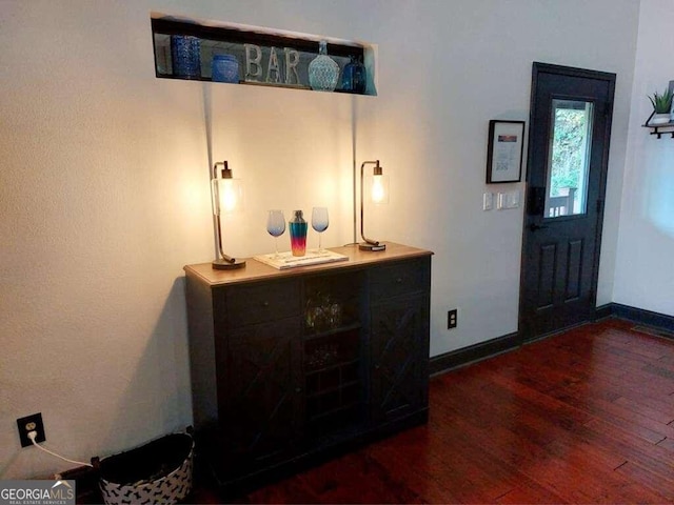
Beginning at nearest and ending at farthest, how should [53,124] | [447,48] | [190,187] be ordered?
[53,124], [190,187], [447,48]

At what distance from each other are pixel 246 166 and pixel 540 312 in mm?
2591

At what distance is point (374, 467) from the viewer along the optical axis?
213 cm

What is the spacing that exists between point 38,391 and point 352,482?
1.35m

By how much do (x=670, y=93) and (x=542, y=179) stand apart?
3.97 feet

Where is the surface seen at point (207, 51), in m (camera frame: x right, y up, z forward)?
(-0.60, 0.94, 2.17)

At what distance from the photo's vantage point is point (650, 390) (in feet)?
9.24

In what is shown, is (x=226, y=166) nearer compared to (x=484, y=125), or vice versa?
(x=226, y=166)

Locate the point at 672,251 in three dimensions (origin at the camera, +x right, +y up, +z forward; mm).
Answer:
(2652, 4, 3674)

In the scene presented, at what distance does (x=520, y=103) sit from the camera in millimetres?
3148

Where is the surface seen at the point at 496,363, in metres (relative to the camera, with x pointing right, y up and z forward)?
(1.10, -0.77, 3.21)

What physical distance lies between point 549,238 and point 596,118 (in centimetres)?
103

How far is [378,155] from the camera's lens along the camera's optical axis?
2602 mm

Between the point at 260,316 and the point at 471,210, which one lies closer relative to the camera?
the point at 260,316

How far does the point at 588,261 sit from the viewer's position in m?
3.86

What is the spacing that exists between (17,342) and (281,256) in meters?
1.10

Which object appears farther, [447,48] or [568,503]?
[447,48]

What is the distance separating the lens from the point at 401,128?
8.74 ft

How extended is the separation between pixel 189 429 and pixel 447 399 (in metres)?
1.46

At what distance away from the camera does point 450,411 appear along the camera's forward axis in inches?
103

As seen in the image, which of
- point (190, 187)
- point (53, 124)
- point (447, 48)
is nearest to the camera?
point (53, 124)

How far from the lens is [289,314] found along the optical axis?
1.98 meters

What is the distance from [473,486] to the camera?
6.60ft
